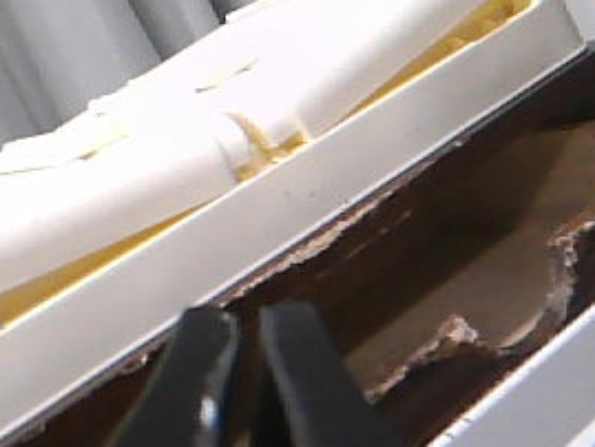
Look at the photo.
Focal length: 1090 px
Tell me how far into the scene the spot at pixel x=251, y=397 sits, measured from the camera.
0.122 m
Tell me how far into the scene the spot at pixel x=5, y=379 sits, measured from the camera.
0.328 m
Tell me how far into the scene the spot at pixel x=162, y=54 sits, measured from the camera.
0.956 m
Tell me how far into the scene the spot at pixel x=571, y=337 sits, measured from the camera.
0.321 m
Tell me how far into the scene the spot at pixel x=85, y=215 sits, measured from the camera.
0.349 m
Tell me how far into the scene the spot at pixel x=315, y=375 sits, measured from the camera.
0.097 m
